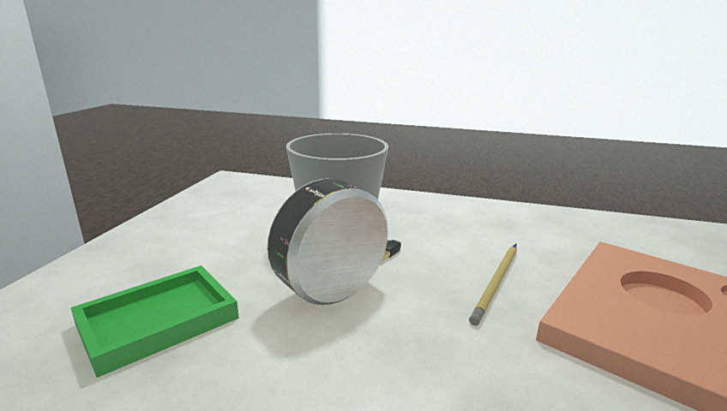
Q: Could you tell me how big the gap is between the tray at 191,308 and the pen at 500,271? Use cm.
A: 15
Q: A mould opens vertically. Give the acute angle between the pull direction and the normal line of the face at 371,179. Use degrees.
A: 81
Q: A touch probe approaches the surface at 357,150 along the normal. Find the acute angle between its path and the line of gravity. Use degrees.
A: 81
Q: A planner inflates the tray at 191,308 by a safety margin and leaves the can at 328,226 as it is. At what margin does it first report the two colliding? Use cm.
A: 3
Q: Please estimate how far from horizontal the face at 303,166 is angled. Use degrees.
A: 81
